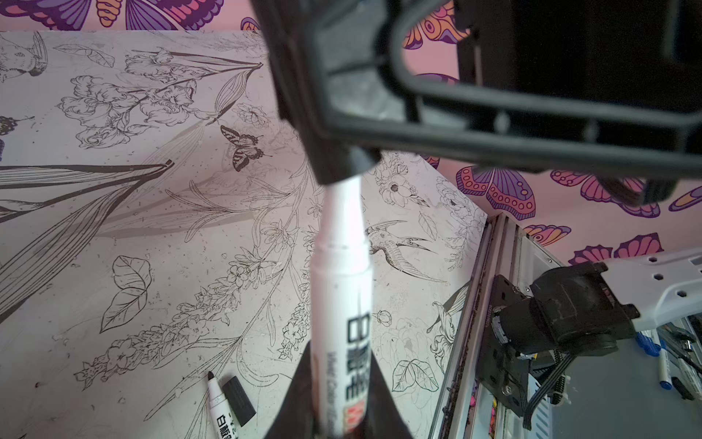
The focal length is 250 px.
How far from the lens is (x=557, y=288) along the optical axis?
0.297 m

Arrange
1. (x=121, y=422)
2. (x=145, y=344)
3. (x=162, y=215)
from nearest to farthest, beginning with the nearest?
(x=121, y=422)
(x=145, y=344)
(x=162, y=215)

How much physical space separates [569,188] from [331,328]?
0.664m

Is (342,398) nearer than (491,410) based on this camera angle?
Yes

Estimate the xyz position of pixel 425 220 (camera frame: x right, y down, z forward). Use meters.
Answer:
(0.167, 0.011, 0.468)

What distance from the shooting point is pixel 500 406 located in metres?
0.316

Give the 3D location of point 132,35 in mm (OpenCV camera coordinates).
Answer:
(-351, -287, 422)

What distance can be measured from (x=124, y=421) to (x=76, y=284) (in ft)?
0.382

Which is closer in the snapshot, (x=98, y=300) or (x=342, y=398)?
(x=342, y=398)

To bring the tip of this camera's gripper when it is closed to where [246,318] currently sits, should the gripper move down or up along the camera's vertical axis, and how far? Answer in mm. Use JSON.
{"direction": "down", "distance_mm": 49}

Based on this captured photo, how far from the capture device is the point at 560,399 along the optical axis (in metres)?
0.355

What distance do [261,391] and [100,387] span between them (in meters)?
0.121

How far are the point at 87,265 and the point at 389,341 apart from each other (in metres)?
0.321

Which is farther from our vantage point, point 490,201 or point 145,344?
point 490,201

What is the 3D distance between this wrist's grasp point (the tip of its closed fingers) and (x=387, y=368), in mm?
230

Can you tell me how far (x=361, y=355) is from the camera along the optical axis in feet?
0.189

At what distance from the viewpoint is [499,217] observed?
0.586 m

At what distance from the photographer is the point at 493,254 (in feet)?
1.613

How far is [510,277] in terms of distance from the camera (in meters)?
0.469

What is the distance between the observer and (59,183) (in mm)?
254

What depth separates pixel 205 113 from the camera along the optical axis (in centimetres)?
39.0

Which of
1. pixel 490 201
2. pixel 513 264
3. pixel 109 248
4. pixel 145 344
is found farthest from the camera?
pixel 490 201

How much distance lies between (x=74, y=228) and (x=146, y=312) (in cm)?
10.8

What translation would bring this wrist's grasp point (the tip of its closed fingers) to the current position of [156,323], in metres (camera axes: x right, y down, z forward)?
(-0.162, 0.042, 0.129)

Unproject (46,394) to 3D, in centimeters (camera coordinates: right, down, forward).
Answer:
(-20.8, 12.1, 17.6)

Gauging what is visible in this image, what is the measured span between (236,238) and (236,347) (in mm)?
113

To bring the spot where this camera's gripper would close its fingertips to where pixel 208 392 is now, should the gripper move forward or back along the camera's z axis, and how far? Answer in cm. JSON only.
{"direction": "forward", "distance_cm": 11.8}
